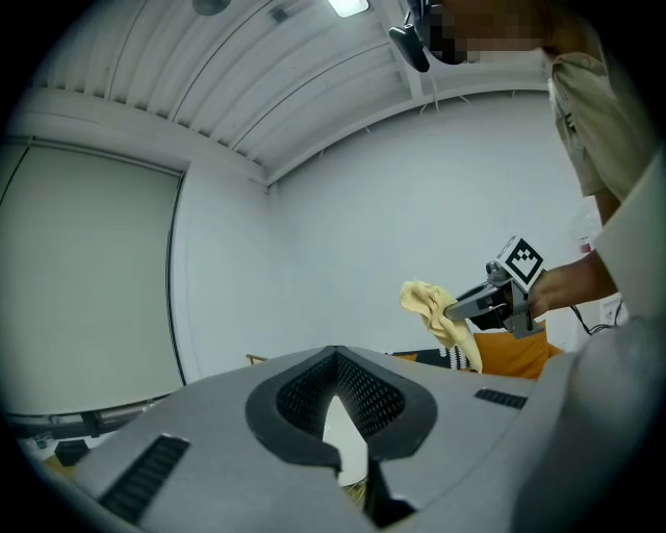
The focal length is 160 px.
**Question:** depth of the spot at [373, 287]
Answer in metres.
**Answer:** Maybe 1.23 m.

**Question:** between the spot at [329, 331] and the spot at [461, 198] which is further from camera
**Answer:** The spot at [329, 331] is farther.

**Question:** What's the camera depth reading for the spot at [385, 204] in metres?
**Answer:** The spot at [385, 204] sits about 1.23 m away.

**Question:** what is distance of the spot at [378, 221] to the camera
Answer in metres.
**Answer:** Its depth is about 1.25 m.

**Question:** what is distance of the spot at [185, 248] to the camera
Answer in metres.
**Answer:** 0.99 m.

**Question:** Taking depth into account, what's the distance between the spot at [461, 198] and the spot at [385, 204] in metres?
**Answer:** About 0.60 m apart.

